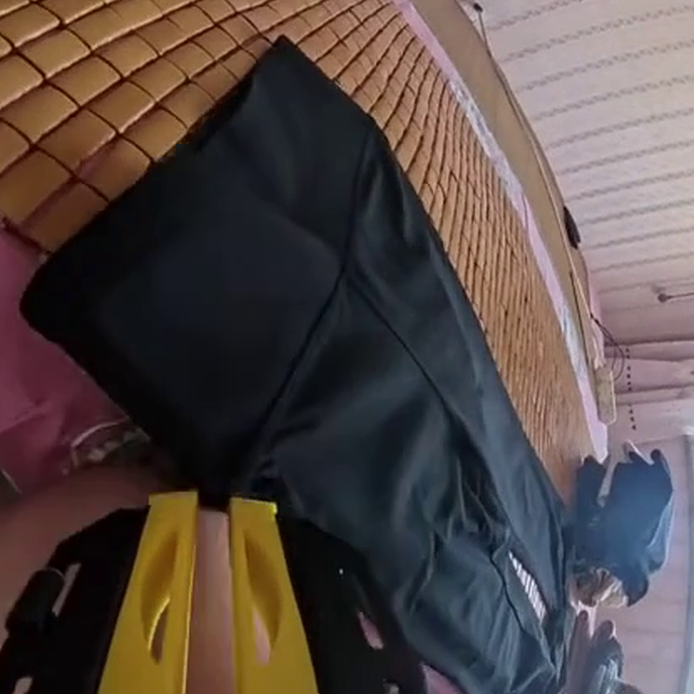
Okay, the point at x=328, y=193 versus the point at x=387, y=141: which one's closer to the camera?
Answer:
point at x=328, y=193
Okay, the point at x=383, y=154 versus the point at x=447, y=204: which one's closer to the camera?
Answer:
point at x=383, y=154
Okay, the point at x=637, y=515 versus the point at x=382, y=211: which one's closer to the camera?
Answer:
point at x=382, y=211
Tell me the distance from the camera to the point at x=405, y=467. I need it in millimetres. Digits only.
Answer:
375
